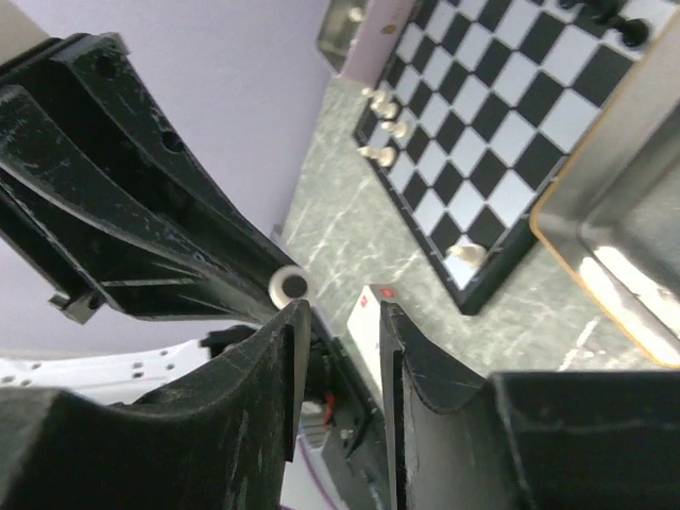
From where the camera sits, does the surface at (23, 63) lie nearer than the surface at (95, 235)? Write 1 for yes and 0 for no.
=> 1
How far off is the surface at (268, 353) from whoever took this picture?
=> It's 3.8 in away.
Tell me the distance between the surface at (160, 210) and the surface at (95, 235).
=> 1.1 in
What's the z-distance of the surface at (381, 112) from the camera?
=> I'd estimate 18.5 in.
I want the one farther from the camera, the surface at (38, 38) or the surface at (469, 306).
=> the surface at (469, 306)
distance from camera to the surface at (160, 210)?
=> It's about 7.1 in away.
